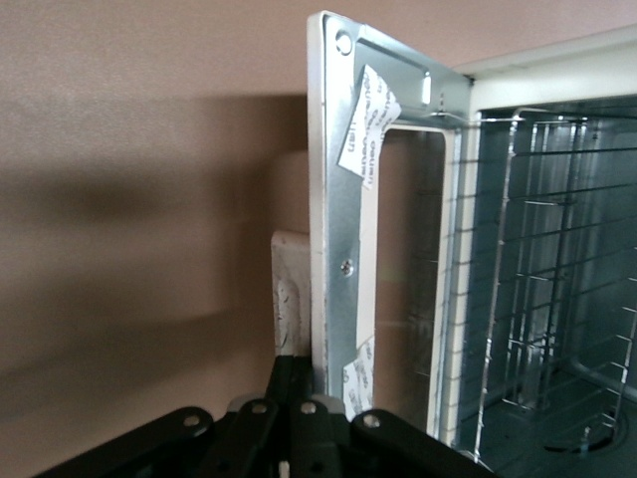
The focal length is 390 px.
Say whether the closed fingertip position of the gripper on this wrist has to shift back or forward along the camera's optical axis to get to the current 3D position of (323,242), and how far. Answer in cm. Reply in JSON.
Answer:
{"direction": "back", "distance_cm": 2.2}

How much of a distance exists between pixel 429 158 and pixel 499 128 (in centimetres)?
5.4

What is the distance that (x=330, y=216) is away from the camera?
13.3 centimetres

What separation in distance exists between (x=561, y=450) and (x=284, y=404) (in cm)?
34.4

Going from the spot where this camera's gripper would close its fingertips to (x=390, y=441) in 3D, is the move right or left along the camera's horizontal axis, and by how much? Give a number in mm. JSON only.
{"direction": "right", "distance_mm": 26}

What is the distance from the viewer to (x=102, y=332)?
0.201 meters

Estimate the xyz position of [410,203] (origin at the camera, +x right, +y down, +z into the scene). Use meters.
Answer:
(0.066, -0.027, 0.291)

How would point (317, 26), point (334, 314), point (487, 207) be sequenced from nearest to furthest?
point (317, 26) < point (334, 314) < point (487, 207)

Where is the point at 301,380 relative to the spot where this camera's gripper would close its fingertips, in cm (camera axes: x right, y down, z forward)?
(0.2, -0.6, -2.8)

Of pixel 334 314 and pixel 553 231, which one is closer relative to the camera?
pixel 334 314

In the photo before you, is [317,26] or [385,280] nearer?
[317,26]

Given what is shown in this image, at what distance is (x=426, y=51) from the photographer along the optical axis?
10.63 inches

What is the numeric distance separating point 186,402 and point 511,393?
0.291m

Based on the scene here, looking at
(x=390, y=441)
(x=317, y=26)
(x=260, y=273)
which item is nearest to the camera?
(x=390, y=441)

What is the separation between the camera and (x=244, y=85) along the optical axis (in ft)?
0.696

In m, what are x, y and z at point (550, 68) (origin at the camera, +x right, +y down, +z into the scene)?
(0.115, -0.086, 0.191)

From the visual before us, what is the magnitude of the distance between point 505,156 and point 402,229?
0.087 meters

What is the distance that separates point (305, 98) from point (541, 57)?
0.129 m

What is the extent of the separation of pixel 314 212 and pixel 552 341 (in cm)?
34.1

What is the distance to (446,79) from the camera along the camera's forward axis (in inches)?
7.93

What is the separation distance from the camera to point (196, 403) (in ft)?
0.773

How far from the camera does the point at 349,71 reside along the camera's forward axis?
0.435ft

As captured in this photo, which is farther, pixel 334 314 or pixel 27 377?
pixel 27 377

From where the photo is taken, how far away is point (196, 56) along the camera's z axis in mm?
197

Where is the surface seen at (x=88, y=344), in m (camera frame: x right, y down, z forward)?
(-0.123, 0.055, 0.199)

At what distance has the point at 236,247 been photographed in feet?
0.749

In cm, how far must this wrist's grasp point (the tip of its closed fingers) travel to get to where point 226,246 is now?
9.8
